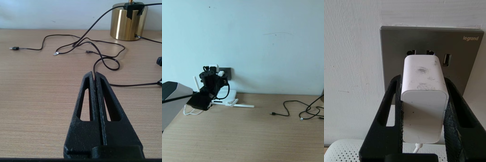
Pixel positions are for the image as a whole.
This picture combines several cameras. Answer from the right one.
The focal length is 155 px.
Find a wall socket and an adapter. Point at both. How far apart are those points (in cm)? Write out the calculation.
Wall socket: at (398, 47), depth: about 13.3 cm
Adapter: at (424, 99), depth: about 10.0 cm
Gap in the image plane: about 4.6 cm
Depth gap = 13.3 - 10.0 = 3.3 cm
Distance = sqrt(gap in the image plane^2 + depth gap^2) = sqrt(4.6^2 + 3.3^2) = 5.7 cm
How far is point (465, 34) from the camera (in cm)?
12.6
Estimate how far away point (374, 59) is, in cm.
15.1
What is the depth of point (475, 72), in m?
0.159
